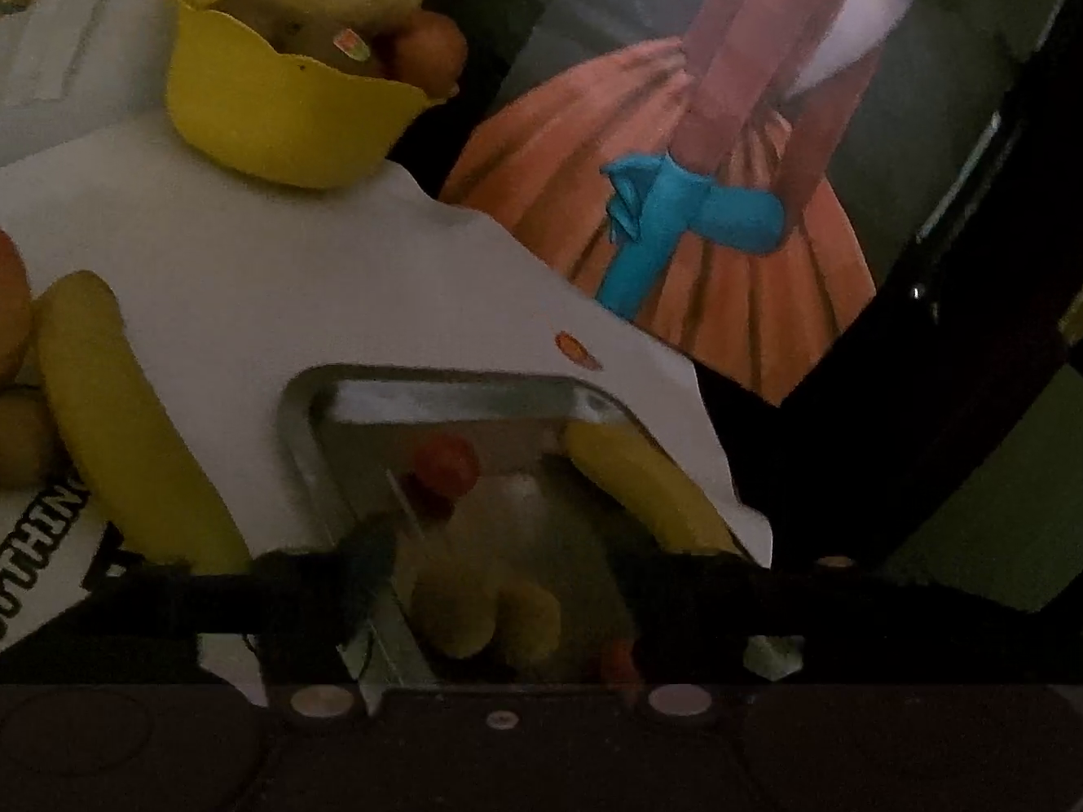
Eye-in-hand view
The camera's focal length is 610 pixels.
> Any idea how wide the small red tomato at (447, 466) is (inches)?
1.0 inches
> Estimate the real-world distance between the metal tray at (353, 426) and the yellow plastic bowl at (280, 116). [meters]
0.200 meters
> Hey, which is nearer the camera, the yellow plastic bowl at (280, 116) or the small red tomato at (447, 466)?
the small red tomato
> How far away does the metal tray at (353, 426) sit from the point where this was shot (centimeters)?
24.5 centimeters
